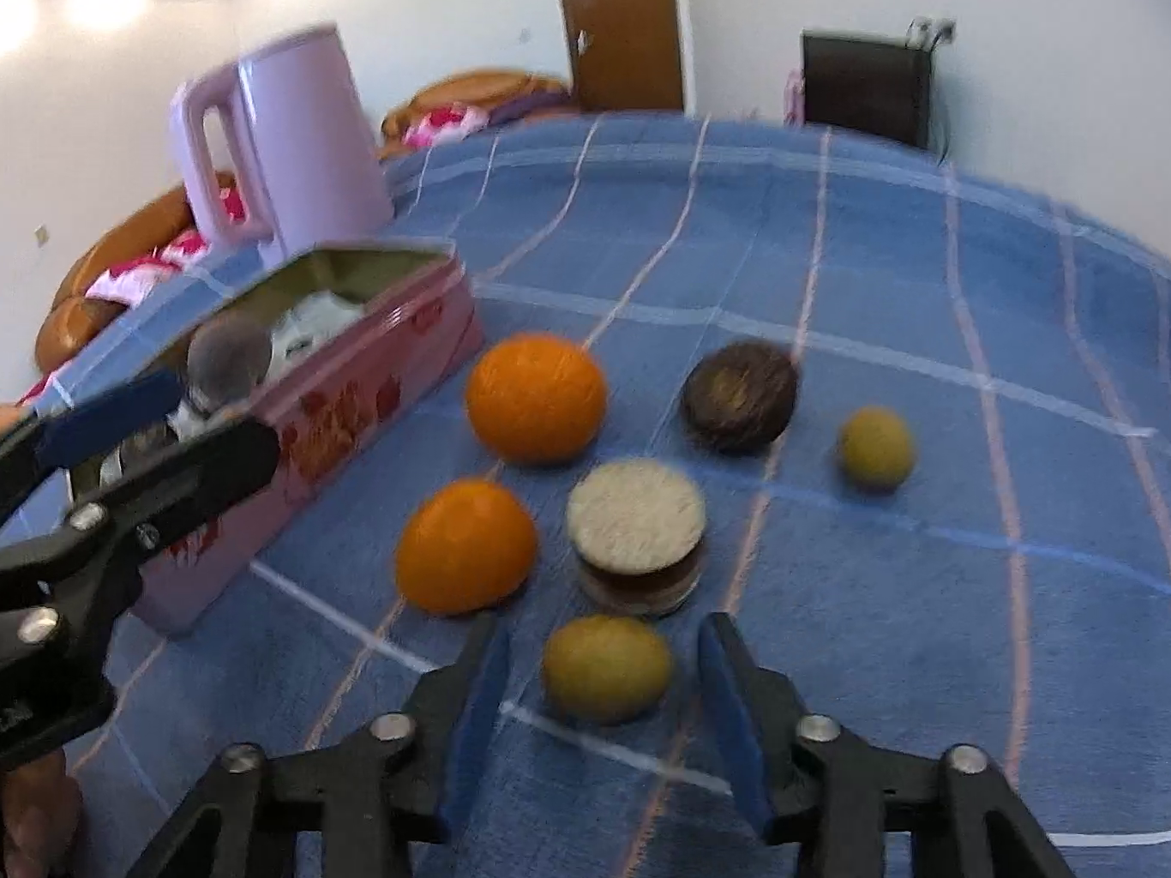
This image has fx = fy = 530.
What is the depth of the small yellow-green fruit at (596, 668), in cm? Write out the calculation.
Real size ≈ 2.9 cm
Edges: (542, 662), (672, 677)
Apparent size = √((672 − 542)² + (677 − 662)²) = 131 px
Distance = focal length × real size / apparent size = 530 × 2.9 / 131 = 11.7 cm
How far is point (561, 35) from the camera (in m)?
2.836
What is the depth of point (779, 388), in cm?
15.6
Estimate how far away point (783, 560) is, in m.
0.143
